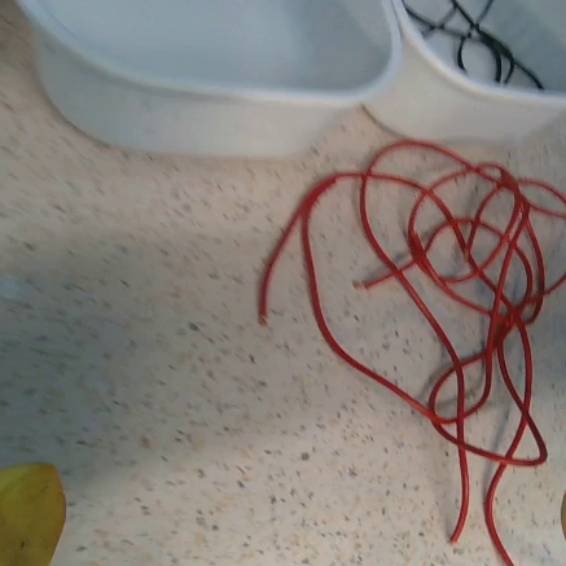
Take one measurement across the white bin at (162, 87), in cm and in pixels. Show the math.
Physical span ≈ 14.7 cm
Edge pixels: (40, 78), (391, 78)
Span in pixels = 391 - 40 = 351 px
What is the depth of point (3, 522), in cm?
7.8
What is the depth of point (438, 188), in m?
0.308
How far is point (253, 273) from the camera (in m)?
0.239
